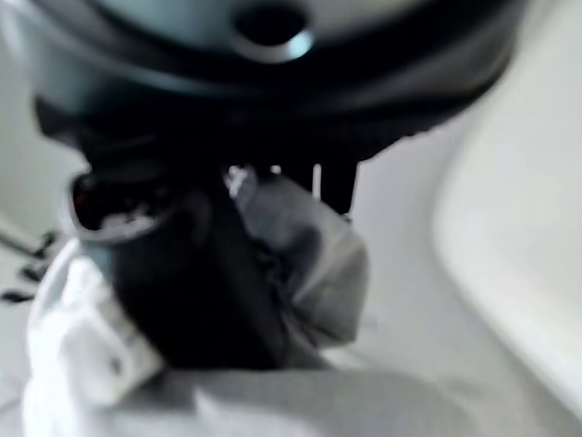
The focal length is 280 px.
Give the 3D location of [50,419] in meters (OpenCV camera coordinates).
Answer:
(-0.056, 0.047, 0.062)

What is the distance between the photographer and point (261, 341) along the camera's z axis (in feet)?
0.24

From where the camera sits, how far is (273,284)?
83 mm

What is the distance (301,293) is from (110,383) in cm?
5.2

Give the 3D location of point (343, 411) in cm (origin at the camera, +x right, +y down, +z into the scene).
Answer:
(1.3, 4.6, 6.5)

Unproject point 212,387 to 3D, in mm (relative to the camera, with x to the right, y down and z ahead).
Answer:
(-18, 39, 63)

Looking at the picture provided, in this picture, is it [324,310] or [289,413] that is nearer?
[289,413]

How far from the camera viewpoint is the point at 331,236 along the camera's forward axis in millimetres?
87

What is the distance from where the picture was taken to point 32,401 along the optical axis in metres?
0.07

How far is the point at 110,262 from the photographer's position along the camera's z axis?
0.189 feet

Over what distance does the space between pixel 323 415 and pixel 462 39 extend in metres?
0.09

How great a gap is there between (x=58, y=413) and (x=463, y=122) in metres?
0.71

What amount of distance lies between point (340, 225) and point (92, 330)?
7.1 cm

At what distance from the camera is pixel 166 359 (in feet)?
0.23

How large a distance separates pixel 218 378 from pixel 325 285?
40 mm

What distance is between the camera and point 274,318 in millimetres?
76

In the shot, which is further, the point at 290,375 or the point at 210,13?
the point at 290,375

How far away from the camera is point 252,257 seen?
0.233 ft

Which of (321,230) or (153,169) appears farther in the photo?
(321,230)

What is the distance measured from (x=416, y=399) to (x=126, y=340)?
7.5 cm

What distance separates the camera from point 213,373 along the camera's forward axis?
0.220ft
